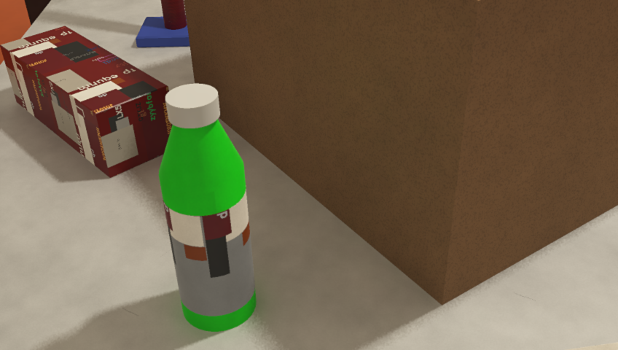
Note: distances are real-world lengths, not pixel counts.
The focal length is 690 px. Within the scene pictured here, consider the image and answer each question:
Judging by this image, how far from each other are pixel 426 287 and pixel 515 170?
0.344 feet

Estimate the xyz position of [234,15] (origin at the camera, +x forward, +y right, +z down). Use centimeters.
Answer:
(59.9, -6.5, -13.9)

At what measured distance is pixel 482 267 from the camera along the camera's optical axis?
1.605 ft

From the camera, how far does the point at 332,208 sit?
1.864ft

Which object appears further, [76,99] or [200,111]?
[76,99]

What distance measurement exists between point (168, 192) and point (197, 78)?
334 mm

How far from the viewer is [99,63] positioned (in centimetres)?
66.4

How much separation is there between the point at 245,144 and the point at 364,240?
18.0cm

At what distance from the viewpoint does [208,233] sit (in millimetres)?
418

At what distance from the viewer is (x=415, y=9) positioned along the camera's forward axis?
40.0 cm

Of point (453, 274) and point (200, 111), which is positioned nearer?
point (200, 111)

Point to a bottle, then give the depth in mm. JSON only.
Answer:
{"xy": [207, 212], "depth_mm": 409}

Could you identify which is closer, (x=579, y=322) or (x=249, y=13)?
(x=579, y=322)

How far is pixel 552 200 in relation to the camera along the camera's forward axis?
0.503m

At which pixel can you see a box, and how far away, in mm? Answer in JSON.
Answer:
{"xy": [90, 98], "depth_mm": 605}

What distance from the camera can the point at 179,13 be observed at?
2.813 feet

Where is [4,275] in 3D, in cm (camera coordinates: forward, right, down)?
(51.7, -22.9, 7.6)

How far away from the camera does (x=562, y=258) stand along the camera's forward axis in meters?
0.519

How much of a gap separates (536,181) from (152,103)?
1.107 ft
